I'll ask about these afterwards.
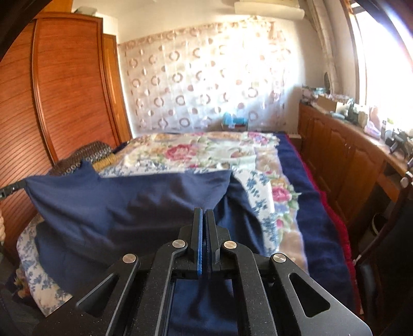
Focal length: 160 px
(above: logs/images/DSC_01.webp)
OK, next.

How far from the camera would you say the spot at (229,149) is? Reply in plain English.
Roughly 114.9cm.
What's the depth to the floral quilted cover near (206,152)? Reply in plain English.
Roughly 114.9cm.
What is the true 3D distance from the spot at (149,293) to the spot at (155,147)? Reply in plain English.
My estimate is 135.6cm.
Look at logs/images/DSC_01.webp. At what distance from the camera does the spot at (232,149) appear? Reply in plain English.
Approximately 114.6cm.
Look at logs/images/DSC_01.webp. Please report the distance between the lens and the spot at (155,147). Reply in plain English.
132.1cm, roughly.
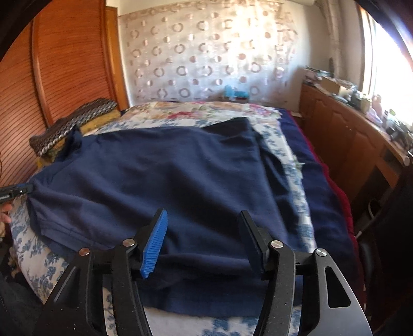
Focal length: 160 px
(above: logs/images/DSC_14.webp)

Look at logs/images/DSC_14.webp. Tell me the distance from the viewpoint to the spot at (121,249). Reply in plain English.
The spot at (121,249) sits about 6.7cm away.
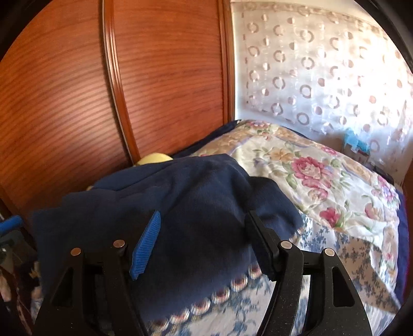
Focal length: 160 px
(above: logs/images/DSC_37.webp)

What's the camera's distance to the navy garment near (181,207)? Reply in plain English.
Approximately 13.2cm.
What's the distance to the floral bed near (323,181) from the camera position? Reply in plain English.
Estimated at 64.6cm.
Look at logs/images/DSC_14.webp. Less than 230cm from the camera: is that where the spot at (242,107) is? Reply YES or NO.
YES
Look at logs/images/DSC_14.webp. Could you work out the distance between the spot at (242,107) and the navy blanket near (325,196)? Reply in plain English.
About 101.2cm apart.
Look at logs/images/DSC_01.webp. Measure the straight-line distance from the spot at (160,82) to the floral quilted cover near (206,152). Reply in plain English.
Around 140.2cm.
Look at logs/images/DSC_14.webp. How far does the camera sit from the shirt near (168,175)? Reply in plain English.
Estimated at 21.4cm.
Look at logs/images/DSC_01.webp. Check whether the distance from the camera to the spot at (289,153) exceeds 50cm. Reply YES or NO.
YES
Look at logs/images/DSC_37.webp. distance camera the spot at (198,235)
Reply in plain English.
It's 10.9cm away.
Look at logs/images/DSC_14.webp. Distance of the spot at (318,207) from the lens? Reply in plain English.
The depth is 45.4cm.
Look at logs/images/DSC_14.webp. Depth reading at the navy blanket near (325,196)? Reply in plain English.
Roughly 48.4cm.
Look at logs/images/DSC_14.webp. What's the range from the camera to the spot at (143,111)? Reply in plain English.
126.9cm.
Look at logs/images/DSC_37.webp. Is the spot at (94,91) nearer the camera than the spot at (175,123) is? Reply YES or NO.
YES
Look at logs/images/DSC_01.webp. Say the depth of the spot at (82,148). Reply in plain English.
Its depth is about 46.0cm.
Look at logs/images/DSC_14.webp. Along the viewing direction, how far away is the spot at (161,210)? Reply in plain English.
11.2cm or so.
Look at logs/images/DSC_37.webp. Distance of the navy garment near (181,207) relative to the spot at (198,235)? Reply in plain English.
Roughly 3.2cm.
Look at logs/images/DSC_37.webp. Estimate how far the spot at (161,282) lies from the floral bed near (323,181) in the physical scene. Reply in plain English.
Best guess: 86.1cm.
